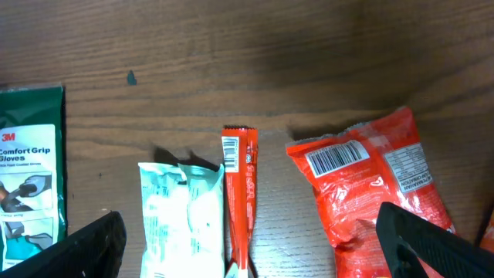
Prompt: Find the left/right offset of the red bar wrapper seen at x=363, y=165 relative to the tips of the gripper.
A: left 89 millimeters
B: right 89 millimeters
Response: B

Prompt: Find the left/right offset of the red packet seen at x=239, y=138 relative to the tips of the gripper.
Response: Left 6 millimeters.

Prompt: Find the left/right offset of the pale green packet seen at x=182, y=188 relative to the tips of the gripper.
A: right 55 millimeters
B: left 55 millimeters
Response: B

Prompt: What distance along the pointing axis separates the jaws from the pale green packet seen at x=182, y=188?
A: 234 millimeters
B: 108 millimeters
Response: B

Prompt: How much further along its pointing direction must the tool tip go to reach the level of the red packet seen at x=239, y=138?
A: 138 millimeters
B: 296 millimeters
Response: A

